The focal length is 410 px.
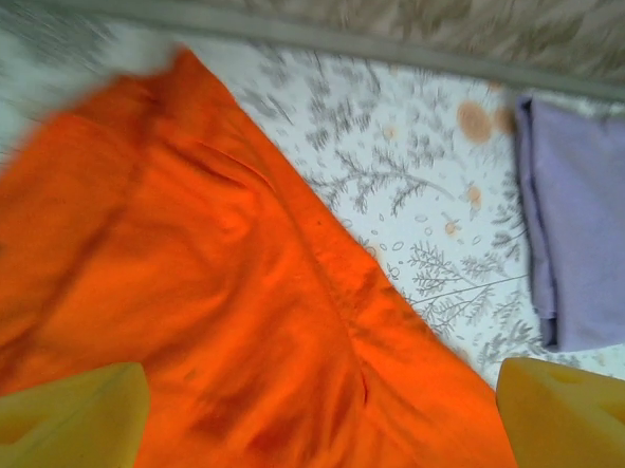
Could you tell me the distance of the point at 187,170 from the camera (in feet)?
0.761

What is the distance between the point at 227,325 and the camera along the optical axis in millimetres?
225

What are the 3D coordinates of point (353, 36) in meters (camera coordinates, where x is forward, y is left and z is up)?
(0.317, -0.032, 0.154)

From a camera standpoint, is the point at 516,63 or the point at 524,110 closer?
the point at 524,110

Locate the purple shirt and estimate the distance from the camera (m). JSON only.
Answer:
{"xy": [586, 227], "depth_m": 0.366}

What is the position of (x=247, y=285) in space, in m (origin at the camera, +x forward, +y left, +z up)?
(0.235, 0.037, -0.029)

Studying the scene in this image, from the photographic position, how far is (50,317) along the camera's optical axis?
0.631 ft

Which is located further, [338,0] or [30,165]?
[338,0]

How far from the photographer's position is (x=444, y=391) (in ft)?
0.930

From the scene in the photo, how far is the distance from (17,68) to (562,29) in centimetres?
42.3

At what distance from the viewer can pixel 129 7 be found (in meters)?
0.238

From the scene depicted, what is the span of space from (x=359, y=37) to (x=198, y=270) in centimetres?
22.2

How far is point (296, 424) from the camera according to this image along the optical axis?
9.14 inches

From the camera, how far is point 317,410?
0.785 feet

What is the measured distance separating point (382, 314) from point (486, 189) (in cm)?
15.6

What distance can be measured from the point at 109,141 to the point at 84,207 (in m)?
0.038

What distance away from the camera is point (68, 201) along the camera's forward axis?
0.206 m

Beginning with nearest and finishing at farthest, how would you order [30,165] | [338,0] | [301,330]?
[30,165], [301,330], [338,0]

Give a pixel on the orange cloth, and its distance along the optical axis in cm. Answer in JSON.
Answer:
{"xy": [185, 289], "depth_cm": 21.9}
